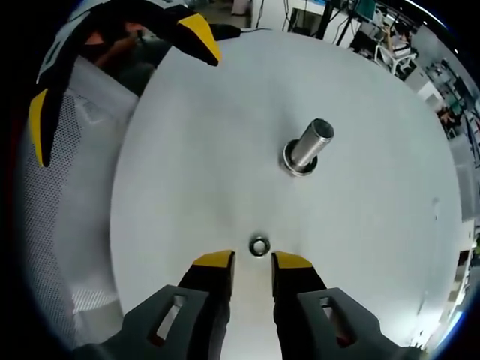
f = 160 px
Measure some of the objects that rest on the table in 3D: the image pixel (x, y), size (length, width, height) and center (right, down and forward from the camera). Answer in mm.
- metal bolt: [299, 156], [33, 25, 66], [53, -23, 123] mm

